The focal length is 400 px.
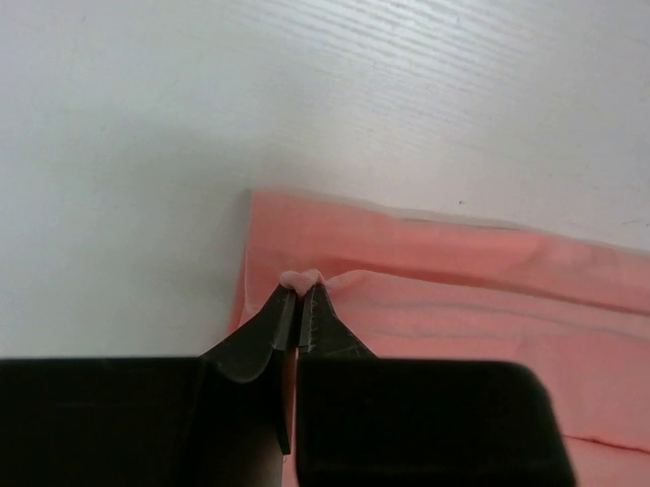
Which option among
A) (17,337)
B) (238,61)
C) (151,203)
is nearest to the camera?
(238,61)

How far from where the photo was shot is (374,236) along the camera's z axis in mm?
215

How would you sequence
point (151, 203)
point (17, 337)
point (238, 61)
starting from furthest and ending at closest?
1. point (17, 337)
2. point (151, 203)
3. point (238, 61)

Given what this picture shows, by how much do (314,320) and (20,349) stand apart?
8.85 inches

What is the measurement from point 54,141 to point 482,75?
0.21 m

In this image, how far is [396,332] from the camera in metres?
0.23

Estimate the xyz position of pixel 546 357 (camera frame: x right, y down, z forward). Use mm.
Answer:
(140, 67, 241)

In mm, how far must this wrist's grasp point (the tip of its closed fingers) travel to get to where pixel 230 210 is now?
82

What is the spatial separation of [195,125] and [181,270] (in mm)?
79

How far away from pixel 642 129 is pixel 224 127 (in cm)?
21.2

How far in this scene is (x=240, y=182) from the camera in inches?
8.09

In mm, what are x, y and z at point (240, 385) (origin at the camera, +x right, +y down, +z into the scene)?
(-10, 17, 50)

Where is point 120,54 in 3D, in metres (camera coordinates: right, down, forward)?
(-0.091, -0.089, 0.182)

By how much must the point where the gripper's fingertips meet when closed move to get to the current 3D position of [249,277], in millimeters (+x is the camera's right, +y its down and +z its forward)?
(-32, 0, 69)

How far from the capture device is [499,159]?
206 millimetres

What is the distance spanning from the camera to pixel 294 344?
0.12 metres

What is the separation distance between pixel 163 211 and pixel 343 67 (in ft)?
0.38

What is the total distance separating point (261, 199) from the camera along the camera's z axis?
0.21 meters

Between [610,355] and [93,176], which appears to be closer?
[93,176]

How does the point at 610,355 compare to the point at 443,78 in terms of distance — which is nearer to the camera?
the point at 443,78

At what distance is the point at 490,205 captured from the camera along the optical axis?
214 millimetres

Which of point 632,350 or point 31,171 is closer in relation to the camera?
point 31,171

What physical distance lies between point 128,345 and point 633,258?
300mm

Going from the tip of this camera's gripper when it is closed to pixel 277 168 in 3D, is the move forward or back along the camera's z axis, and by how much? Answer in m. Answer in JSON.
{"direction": "forward", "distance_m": 0.054}

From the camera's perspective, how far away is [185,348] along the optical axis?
0.787 ft

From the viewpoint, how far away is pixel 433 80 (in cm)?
19.1

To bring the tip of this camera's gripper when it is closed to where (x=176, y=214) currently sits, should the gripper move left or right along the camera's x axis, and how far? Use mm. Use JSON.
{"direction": "left", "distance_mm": 69}
